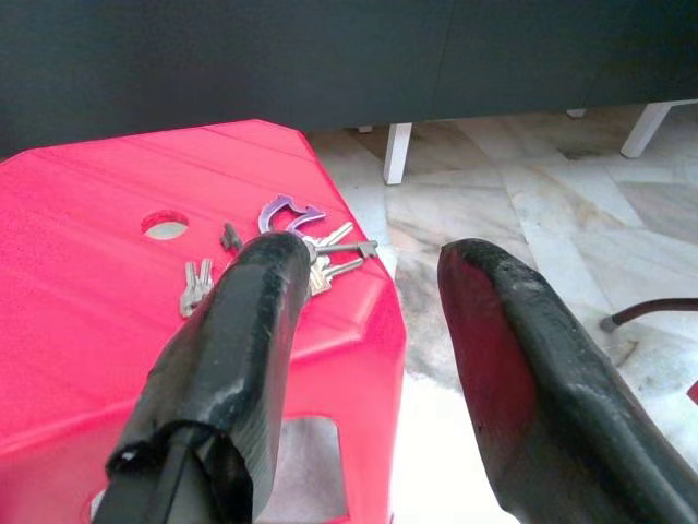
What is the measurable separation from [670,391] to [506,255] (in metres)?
0.893

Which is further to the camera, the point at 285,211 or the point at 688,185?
the point at 688,185

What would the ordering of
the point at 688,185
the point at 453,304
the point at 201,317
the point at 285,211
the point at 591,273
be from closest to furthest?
the point at 201,317 → the point at 453,304 → the point at 285,211 → the point at 591,273 → the point at 688,185

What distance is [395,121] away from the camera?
897 millimetres

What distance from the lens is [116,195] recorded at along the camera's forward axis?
1.108 ft

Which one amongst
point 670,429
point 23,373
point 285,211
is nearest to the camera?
point 23,373

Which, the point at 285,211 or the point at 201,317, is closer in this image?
the point at 201,317

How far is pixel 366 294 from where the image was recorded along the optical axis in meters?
0.276

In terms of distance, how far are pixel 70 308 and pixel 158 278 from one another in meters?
0.051

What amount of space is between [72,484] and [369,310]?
194 millimetres

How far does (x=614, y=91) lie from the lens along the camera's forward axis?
995mm

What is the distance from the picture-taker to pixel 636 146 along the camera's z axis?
128.9 cm

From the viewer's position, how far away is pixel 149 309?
10.31 inches

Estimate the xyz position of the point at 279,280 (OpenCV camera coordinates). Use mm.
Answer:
(-11, 4, 72)

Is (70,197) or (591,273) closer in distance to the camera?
(70,197)

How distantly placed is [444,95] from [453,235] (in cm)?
30.3

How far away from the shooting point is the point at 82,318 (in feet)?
0.839

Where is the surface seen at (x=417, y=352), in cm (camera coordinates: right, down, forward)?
(12.5, 17.4, 78.0)

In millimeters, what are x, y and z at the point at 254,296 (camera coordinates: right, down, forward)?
(-14, 6, 66)

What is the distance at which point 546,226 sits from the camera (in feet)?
3.428

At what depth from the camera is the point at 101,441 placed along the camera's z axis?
231 mm

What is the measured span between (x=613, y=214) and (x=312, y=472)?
95.1 centimetres

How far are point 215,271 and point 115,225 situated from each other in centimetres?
9.1
